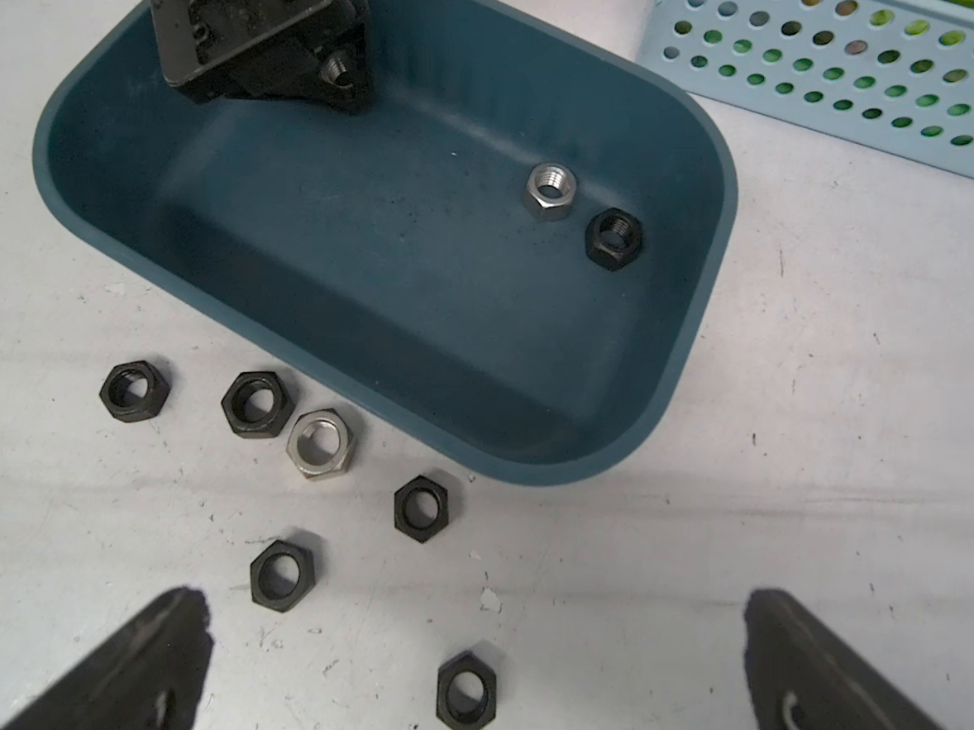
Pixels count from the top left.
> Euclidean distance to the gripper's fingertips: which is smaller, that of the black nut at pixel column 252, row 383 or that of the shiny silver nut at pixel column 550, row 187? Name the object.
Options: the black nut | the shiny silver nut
the black nut
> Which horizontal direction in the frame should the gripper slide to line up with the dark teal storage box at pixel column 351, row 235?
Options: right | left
left
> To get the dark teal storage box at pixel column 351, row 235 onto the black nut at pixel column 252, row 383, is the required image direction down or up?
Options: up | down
down
